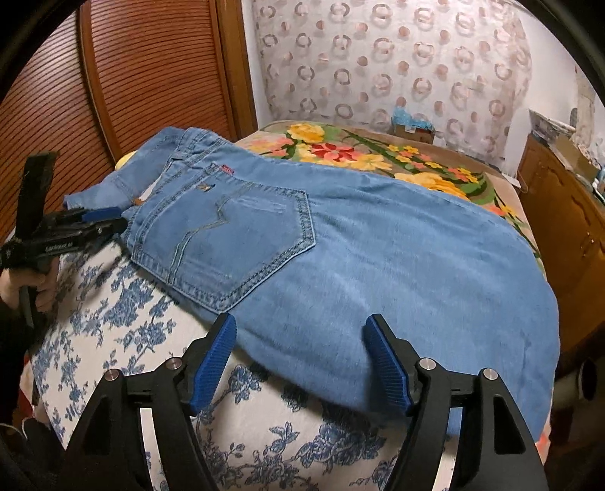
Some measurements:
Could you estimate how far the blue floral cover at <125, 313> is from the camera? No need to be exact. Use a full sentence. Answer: Looking through the camera, the blue floral cover at <125, 313> is about 7 inches away.
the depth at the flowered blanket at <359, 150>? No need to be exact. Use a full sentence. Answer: The flowered blanket at <359, 150> is at a depth of 38 inches.
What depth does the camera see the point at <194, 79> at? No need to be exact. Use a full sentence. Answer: Along the camera's viewing axis, the point at <194, 79> is 32 inches out.
